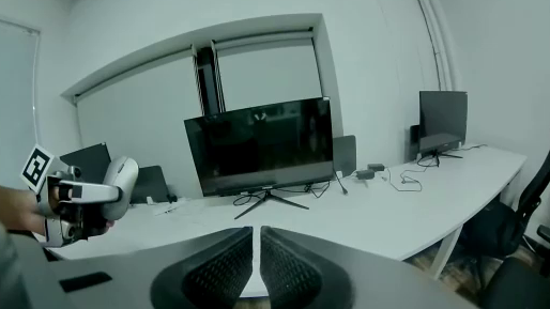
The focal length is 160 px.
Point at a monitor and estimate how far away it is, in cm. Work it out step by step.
Location: (271, 147)
Edge pixels: (193, 157), (332, 138)
Apparent span = √((332 − 193)² + (157 − 138)²) = 140 px
True span ≈ 60.4 cm
Depth = focal length × true span ÷ apparent span = 160 × 60.4 ÷ 140 = 69.0 cm
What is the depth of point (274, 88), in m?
1.044
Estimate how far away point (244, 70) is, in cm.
101.8
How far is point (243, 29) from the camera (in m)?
0.882
